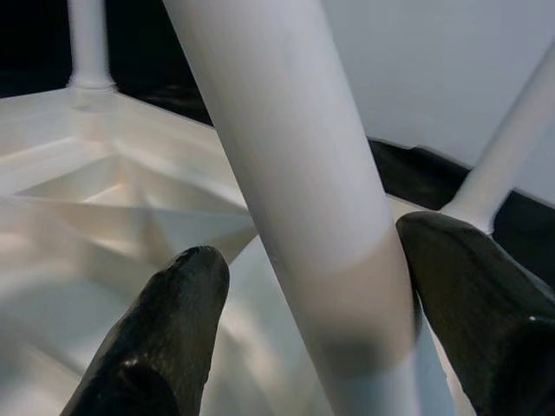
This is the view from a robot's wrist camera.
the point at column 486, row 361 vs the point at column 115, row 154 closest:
The point at column 486, row 361
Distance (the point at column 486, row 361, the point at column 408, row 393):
1.2 inches
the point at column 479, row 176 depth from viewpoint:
13.0 inches
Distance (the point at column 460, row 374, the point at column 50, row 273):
9.2 inches
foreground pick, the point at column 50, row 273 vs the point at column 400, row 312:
The point at column 400, row 312
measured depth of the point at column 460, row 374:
2.7 inches
